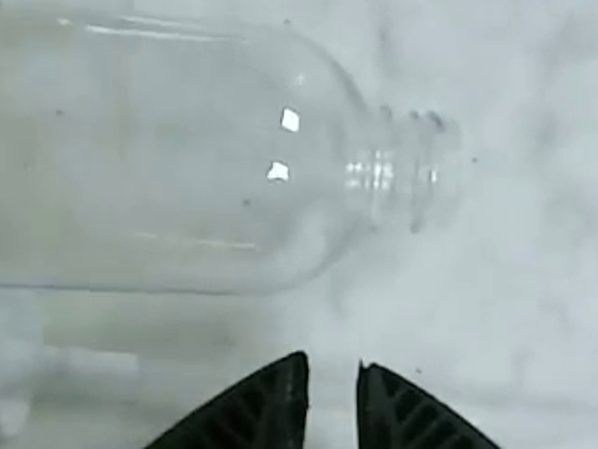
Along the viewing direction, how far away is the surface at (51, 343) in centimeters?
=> 14.7 cm
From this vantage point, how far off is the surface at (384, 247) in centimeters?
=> 15.5 cm
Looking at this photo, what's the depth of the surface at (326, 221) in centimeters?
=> 15.5 cm
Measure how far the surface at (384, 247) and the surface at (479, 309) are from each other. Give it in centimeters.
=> 2.1 cm
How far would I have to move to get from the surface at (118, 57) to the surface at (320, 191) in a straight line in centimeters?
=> 4.3 cm
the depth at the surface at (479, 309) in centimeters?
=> 15.3 cm
